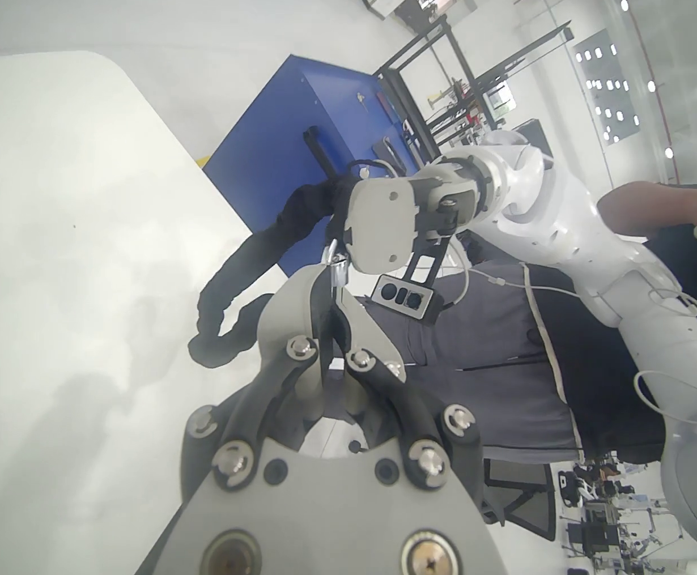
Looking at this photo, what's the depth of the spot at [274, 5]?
The spot at [274, 5] is at a depth of 2340 millimeters.
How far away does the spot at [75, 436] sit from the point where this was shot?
The spot at [75, 436] lies at roughly 258 millimeters from the camera.
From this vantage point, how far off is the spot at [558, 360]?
The spot at [558, 360] is at a depth of 426 millimeters.
